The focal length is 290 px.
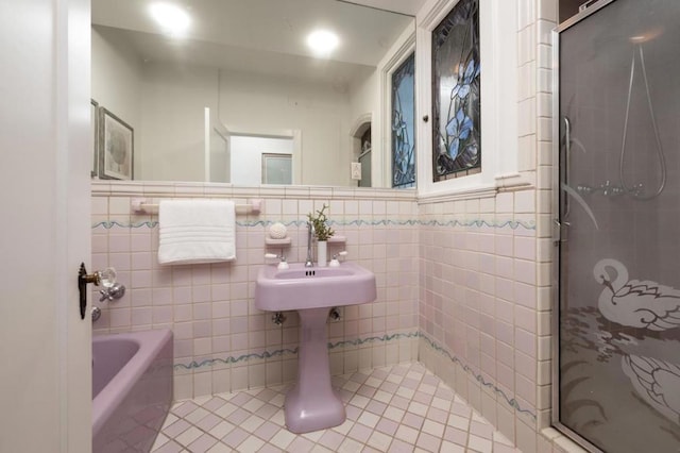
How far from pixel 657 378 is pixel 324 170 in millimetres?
1666

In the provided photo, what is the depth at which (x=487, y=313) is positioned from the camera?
1.31 meters

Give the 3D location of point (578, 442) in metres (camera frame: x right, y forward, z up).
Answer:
(0.84, 1.01, -0.76)

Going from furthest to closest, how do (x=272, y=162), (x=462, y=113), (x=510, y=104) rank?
(x=272, y=162) → (x=462, y=113) → (x=510, y=104)

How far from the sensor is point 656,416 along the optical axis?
33.5 inches

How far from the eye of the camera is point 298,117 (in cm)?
192

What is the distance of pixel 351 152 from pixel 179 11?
1275mm

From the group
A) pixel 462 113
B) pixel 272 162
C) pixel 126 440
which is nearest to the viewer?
pixel 126 440

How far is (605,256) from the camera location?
3.14 ft

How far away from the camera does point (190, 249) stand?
1456 millimetres

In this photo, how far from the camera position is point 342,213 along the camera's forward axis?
1.74m

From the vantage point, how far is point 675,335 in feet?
2.61

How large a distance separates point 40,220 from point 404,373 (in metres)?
1.79

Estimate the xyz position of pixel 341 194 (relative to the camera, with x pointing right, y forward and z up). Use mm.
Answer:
(10, 1742, 196)

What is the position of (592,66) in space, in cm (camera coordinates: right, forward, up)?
(86, 98, 54)

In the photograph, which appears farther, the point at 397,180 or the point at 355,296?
the point at 397,180

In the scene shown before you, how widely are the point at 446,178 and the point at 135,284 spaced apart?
5.76 ft

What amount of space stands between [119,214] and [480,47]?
1.92 m

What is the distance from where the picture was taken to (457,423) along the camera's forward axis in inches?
51.3

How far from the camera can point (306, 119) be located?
1938 mm

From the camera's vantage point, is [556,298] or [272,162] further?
[272,162]

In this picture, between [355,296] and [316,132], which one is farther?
[316,132]

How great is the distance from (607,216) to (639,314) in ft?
1.02
